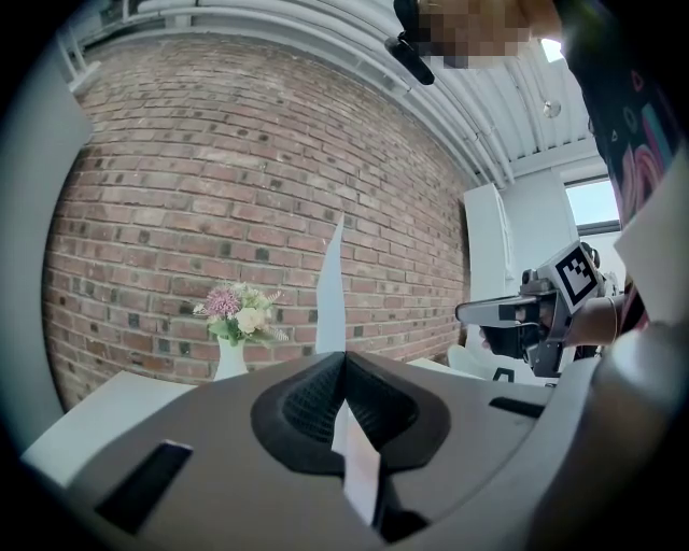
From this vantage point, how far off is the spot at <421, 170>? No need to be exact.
About 92 cm from the camera.
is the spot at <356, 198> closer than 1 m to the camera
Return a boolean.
true
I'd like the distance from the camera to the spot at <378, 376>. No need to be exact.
Looks like 7 cm.
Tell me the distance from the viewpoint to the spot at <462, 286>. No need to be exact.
Approximately 111 cm.
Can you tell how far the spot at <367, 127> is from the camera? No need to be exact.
It's 71 cm away.
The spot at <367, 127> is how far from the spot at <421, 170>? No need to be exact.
About 46 cm apart.
